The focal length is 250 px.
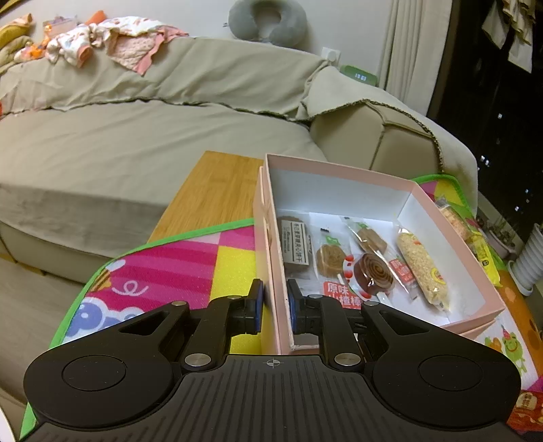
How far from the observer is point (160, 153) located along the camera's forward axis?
51.1cm

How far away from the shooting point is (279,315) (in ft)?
0.40

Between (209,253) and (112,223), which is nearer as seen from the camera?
(209,253)

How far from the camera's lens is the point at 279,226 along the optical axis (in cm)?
25.6

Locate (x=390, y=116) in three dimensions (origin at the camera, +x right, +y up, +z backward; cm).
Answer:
(21.1, 19.3, -38.8)

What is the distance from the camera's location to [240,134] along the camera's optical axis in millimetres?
660

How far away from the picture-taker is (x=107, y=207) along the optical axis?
0.43 metres

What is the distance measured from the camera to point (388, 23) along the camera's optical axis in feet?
2.39

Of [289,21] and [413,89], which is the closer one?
[413,89]

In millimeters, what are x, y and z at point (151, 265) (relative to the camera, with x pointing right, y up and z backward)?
(-103, -34, -196)

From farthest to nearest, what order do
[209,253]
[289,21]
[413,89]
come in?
1. [289,21]
2. [413,89]
3. [209,253]

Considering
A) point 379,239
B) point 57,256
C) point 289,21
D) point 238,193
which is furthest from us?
point 289,21

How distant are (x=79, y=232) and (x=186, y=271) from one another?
45.5cm

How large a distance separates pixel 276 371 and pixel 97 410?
4.3 cm

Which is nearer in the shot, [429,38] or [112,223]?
[112,223]

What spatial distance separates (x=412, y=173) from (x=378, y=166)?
0.243 ft

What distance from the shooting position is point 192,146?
55.8 cm

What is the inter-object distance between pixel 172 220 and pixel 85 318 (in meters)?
0.14

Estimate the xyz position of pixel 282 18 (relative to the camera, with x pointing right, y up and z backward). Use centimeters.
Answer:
(4.1, 87.7, -81.7)

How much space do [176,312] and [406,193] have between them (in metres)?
0.30

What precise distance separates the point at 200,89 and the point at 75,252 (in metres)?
0.72

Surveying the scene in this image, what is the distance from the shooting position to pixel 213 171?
361 mm

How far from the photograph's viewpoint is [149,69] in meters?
0.78
